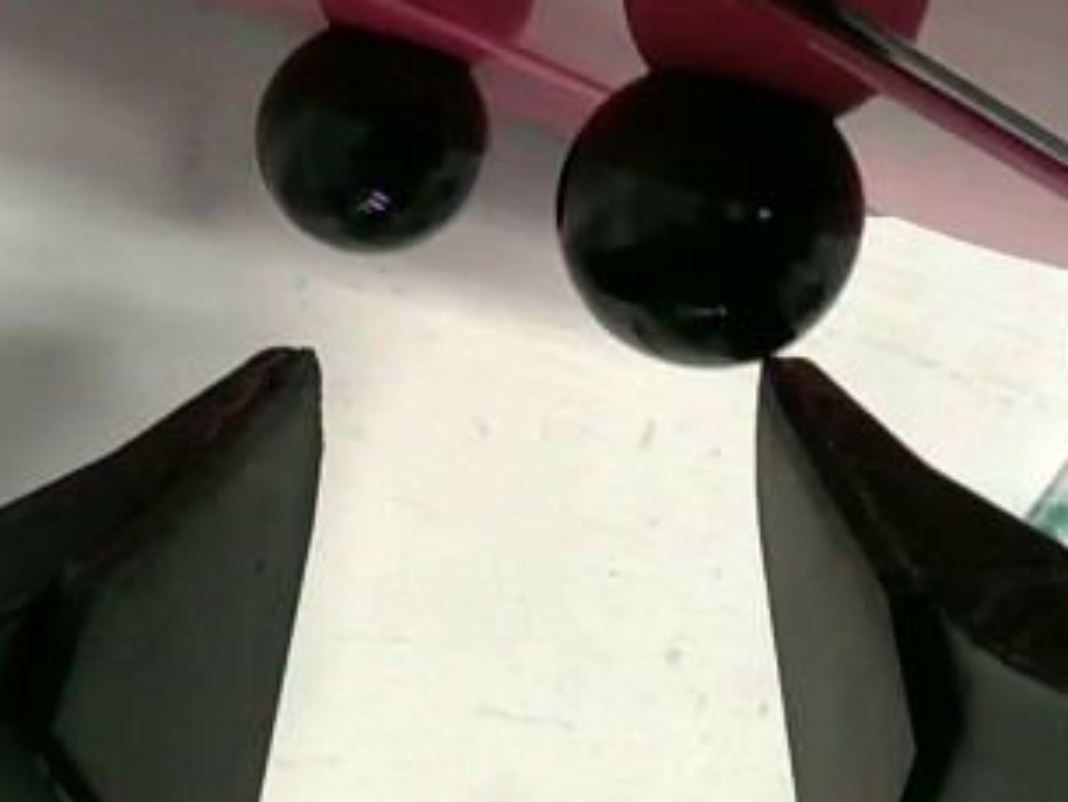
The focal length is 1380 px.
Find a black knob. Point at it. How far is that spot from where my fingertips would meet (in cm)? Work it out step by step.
Where the fingertips would meet: at (533, 385), depth ≈ 14.9 cm
Black knob: at (705, 218), depth ≈ 12.9 cm
Ahead = object depth - fingertip depth = 12.9 - 14.9 = -2.0 cm
Right of the fingertips ≈ 1.7 cm
Down from the fingertips ≈ -1.8 cm
Distance = √(ahead² + right² + down²) = √((-2.0)² + 1.7² + (-1.8)²) = 3.2 cm
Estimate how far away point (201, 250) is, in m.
0.205
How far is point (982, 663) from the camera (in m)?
0.066
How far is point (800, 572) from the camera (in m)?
0.114
